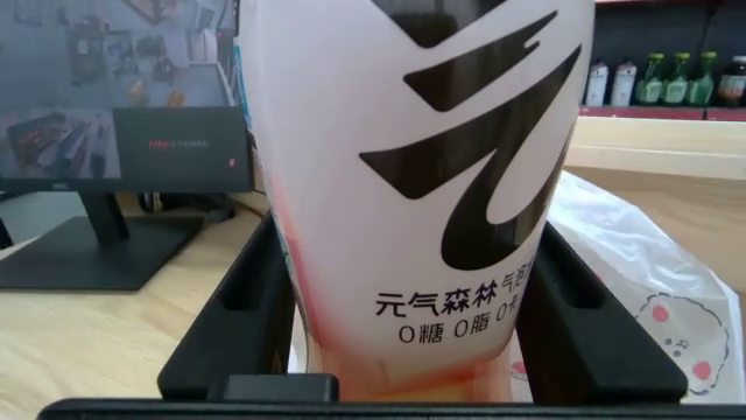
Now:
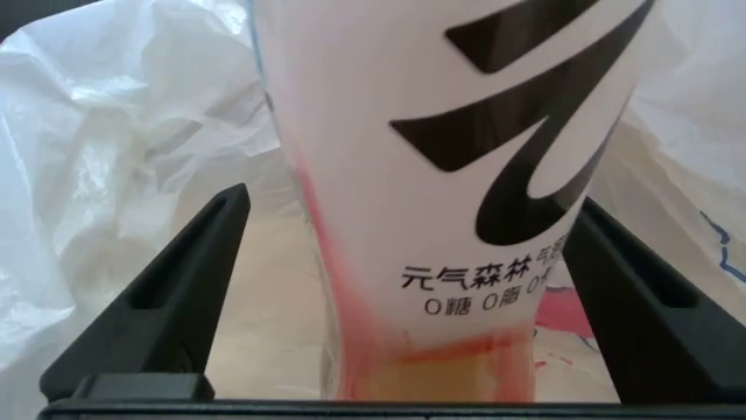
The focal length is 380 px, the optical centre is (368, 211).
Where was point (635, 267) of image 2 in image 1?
on the gripper
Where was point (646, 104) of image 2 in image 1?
hidden
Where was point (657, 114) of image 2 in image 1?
hidden
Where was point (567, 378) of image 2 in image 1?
hidden
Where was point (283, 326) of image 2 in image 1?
hidden
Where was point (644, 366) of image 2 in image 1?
on the gripper
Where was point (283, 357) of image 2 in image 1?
hidden
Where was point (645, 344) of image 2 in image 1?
on the gripper
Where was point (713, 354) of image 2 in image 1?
on the gripper
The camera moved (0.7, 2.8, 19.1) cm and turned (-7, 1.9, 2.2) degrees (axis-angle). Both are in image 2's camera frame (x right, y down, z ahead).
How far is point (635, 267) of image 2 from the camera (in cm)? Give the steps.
In image 1: it moves with the camera, so can't triangulate
Depth ≈ 8.8 cm
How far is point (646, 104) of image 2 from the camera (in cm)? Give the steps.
In image 1: hidden, so can't triangulate
Depth ≈ 13.2 cm
